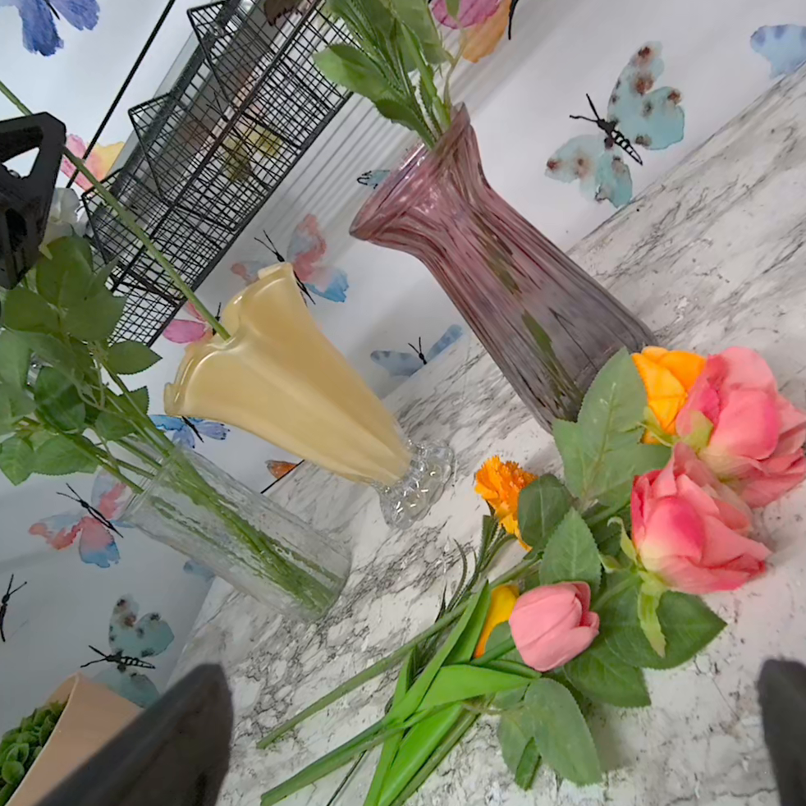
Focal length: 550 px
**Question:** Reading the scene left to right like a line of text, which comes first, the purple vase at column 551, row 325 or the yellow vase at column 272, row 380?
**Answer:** the yellow vase

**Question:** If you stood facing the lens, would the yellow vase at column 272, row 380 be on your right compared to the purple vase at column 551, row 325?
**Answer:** yes

